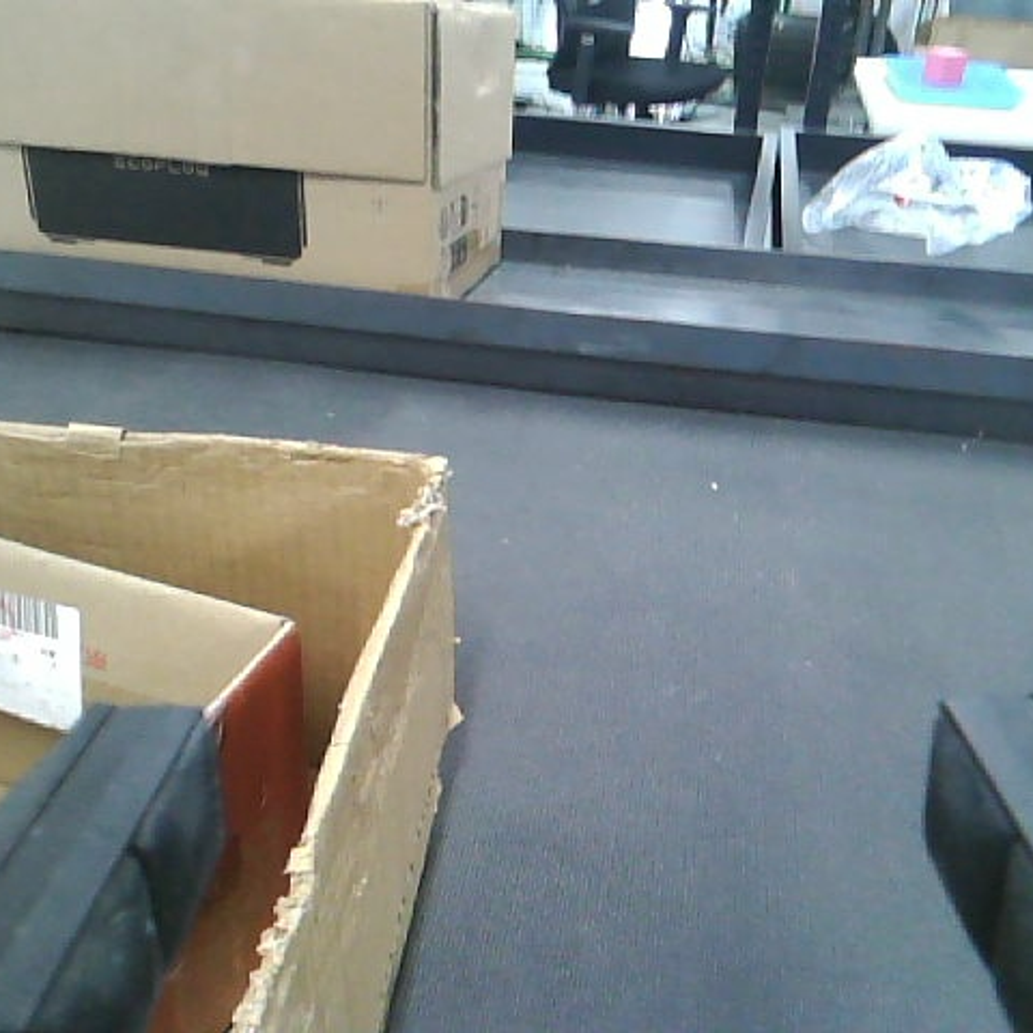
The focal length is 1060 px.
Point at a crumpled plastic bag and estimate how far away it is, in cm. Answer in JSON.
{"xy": [915, 192], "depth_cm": 140.8}
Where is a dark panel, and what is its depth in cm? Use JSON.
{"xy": [162, 205], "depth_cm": 87.1}
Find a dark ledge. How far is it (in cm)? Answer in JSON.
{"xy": [840, 356], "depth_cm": 81.6}
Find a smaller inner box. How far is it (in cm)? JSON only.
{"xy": [175, 648], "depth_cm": 38.5}
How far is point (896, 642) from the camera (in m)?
0.63
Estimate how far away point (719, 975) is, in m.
0.44
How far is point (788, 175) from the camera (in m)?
1.52
